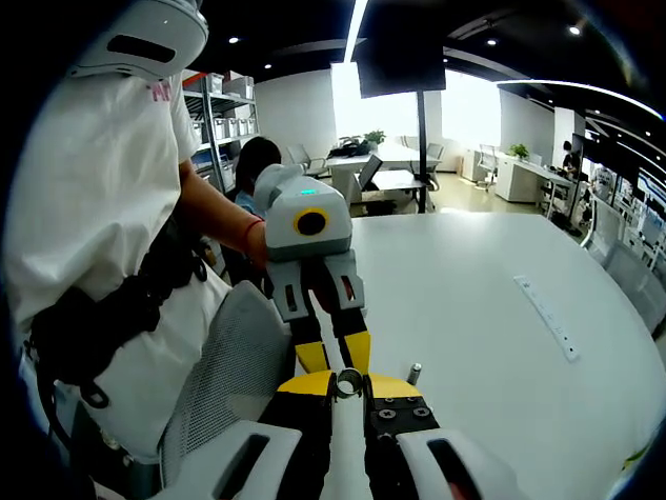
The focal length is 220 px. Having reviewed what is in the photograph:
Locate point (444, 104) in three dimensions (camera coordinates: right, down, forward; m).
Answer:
(2.181, -2.998, 3.407)

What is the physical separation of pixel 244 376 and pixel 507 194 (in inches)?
166.84

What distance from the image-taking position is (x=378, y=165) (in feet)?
2.75

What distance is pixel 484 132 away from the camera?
11.504 ft

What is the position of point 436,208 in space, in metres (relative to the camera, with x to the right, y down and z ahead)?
(1.408, -0.586, 2.816)

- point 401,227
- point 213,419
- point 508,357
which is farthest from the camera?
point 401,227

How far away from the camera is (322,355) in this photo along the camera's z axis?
0.489 ft

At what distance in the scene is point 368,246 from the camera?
0.67 m

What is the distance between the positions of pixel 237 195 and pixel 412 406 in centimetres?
110.1

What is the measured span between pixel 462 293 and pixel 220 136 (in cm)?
239.7

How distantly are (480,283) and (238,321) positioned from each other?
21.61 inches

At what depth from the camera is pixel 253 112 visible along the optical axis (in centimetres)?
278.0

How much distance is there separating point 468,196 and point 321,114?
3.05m

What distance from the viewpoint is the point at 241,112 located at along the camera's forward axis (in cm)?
264.4

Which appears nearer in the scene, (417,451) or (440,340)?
(417,451)

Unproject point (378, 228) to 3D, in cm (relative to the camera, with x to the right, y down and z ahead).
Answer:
(15.6, -7.4, 76.4)

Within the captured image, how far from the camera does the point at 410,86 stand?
686mm

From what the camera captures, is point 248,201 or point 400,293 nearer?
point 400,293

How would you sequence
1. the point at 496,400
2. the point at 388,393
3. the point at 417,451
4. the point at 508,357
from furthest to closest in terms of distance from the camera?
the point at 508,357
the point at 496,400
the point at 388,393
the point at 417,451

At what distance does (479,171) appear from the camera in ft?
11.87

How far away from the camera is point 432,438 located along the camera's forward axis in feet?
0.14

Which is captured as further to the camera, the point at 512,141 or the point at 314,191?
the point at 512,141

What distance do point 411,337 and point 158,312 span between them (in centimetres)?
40.1
